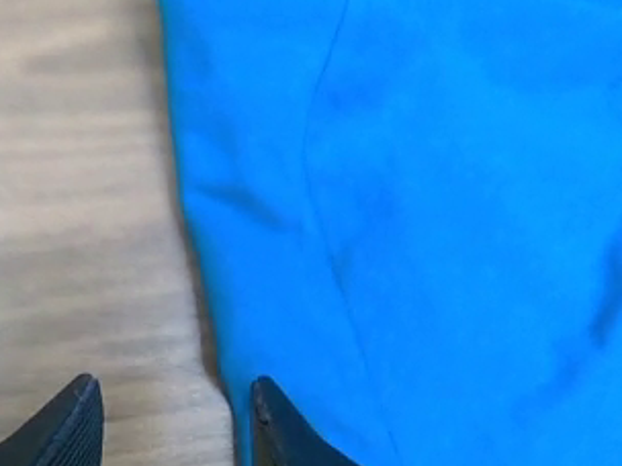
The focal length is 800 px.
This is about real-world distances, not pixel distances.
- How much is the distance from the point at x=381, y=150 to the point at x=426, y=458? No need to be exact. Answer in a sentence.
- It's about 3 inches.
- What's the camera's distance to the shirt @ x=528, y=203? No need to be exact. Answer in a sentence. If it isn't there, say 'missing'.
- I'd estimate 9 inches.
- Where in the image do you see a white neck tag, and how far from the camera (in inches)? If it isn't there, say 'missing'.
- missing
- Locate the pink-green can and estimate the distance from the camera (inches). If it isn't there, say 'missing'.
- missing
- Find the real distance, not the image one, between the point at x=498, y=299 and the point at x=179, y=238. No need to be exact. Answer in a sentence.
- It's about 3 inches.
